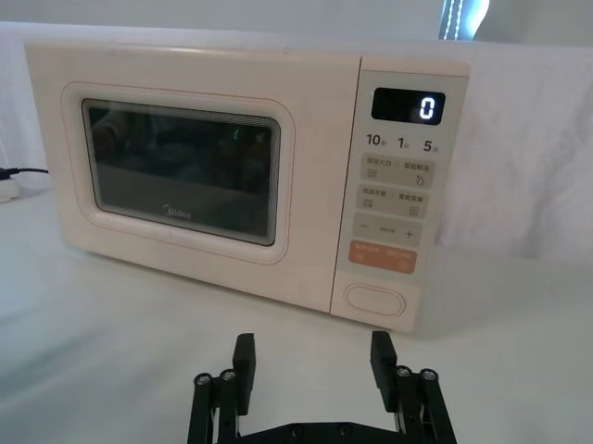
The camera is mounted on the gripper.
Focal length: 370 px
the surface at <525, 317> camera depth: 40.6 centimetres
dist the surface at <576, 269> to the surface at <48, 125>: 71.7 centimetres
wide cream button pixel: <374, 299>
